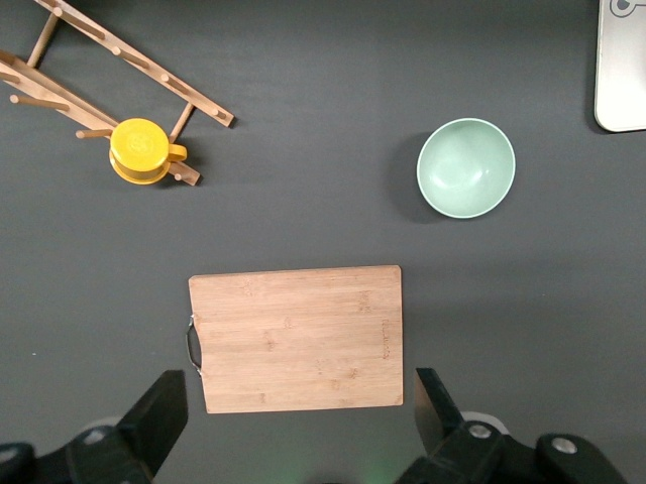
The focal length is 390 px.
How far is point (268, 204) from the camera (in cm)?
59.7
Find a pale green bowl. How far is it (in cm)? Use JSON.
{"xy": [467, 160], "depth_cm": 56.7}
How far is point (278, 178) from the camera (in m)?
0.59
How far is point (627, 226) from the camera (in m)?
0.60
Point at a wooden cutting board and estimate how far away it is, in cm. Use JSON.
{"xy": [295, 340], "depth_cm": 62.7}
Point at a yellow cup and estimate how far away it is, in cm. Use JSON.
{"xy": [142, 151], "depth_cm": 47.8}
